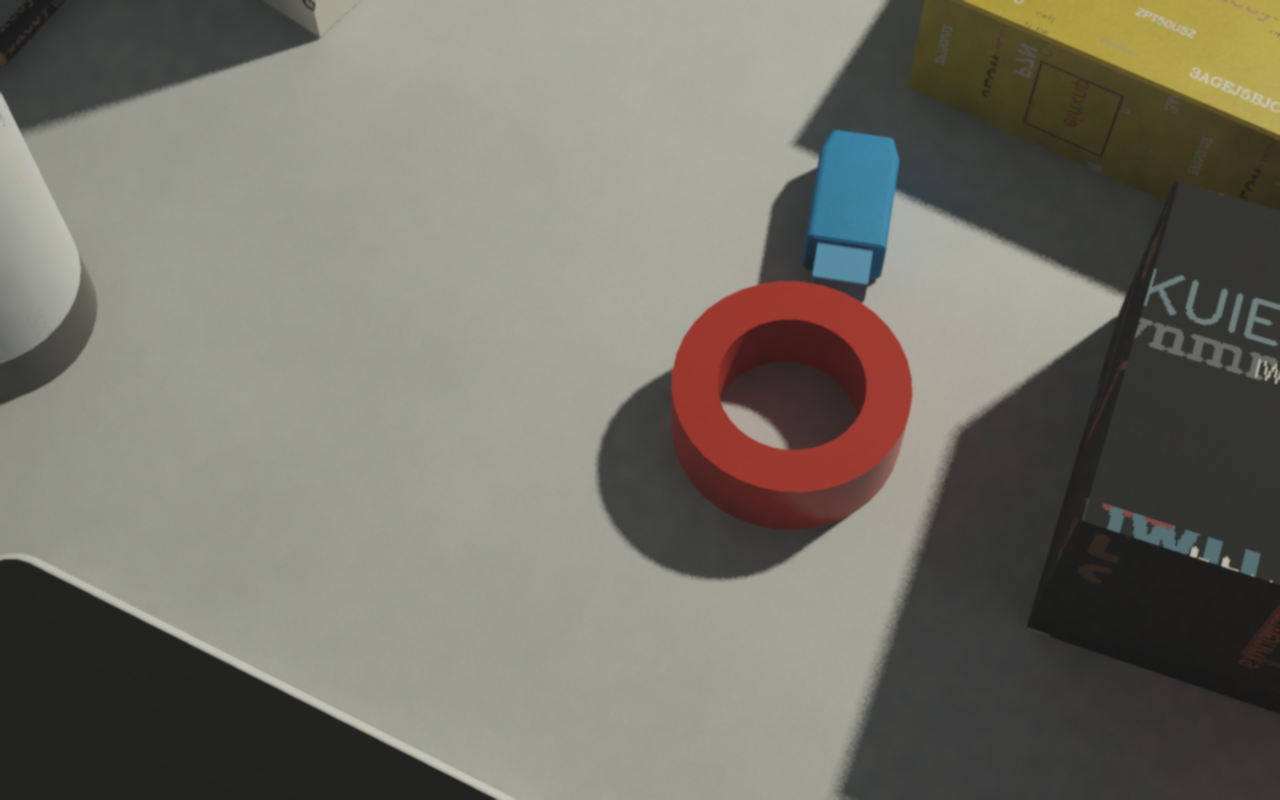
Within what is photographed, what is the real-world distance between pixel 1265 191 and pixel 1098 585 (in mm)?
115

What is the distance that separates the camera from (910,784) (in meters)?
0.376

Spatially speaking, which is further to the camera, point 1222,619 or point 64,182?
point 64,182

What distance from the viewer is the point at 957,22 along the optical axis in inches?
16.95

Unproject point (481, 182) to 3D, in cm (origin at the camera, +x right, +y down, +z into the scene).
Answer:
(-3.8, -5.2, 44.7)

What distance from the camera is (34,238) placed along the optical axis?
1.276ft

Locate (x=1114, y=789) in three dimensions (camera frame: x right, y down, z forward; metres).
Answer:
(0.096, 0.079, 0.376)

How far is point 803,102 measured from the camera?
45.8 centimetres

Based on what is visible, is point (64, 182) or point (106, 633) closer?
point (106, 633)

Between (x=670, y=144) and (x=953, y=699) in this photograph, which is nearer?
(x=953, y=699)

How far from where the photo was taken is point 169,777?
369 millimetres

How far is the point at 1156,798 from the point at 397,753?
15.3cm

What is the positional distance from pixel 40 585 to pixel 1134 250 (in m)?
0.257

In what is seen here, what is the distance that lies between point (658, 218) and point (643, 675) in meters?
0.114

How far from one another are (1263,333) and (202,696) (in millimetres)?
223

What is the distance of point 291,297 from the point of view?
432 millimetres

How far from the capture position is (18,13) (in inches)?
18.25

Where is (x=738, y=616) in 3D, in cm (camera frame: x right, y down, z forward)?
(2.1, 4.6, 39.4)

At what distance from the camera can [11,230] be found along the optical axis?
0.379m

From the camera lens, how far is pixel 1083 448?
0.395 meters

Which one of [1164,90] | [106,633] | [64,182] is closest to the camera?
[106,633]

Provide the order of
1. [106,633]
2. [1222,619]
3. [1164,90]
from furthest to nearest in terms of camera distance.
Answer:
[1164,90] → [106,633] → [1222,619]

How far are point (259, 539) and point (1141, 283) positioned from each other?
194 millimetres
